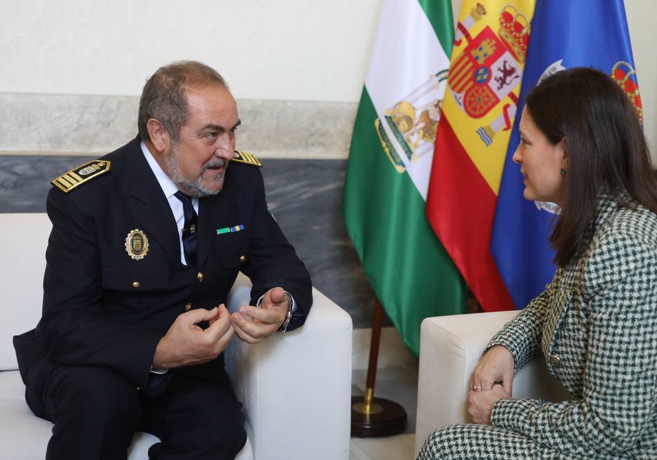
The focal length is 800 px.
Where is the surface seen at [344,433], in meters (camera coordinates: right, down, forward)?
(0.04, 0.53, 2.08)

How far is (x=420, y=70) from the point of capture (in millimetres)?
2866

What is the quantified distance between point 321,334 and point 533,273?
1037 mm

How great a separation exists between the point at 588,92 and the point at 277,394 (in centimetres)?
102

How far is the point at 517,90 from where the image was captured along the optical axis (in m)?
2.81

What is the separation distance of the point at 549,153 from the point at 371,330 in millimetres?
1710

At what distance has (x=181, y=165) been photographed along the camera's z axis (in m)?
2.04

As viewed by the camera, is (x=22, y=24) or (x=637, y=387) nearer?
(x=637, y=387)

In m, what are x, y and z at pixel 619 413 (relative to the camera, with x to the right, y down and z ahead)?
(0.53, 0.33, 1.45)

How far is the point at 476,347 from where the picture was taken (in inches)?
75.1

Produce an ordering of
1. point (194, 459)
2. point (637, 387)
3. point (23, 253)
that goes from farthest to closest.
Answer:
point (23, 253) → point (194, 459) → point (637, 387)

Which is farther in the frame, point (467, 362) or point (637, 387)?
point (467, 362)

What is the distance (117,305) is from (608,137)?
4.10 feet

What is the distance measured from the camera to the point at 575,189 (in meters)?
1.60

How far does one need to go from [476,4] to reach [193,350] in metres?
1.66

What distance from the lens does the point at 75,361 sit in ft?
6.19

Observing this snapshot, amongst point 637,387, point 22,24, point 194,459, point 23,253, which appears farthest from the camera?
point 22,24

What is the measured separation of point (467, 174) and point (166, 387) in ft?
4.46

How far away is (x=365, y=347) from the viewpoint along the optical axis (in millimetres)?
3449

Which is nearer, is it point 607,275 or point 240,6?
point 607,275

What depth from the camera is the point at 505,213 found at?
9.15ft

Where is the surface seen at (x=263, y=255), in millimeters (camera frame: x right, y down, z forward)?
(-185, 72, 2298)

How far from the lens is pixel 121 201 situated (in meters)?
2.05
